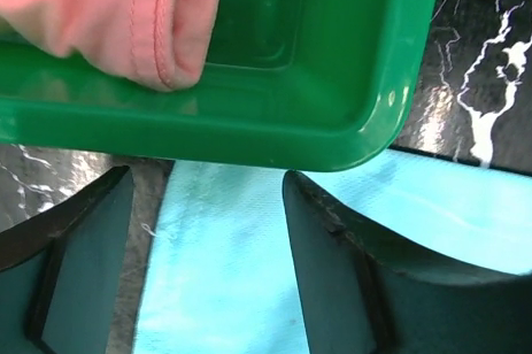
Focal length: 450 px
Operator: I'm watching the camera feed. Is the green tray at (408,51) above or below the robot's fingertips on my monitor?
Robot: In the picture, the green tray at (408,51) is above the robot's fingertips.
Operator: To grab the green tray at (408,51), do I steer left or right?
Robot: The answer is right.
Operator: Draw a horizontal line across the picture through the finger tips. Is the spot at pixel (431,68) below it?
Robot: No.
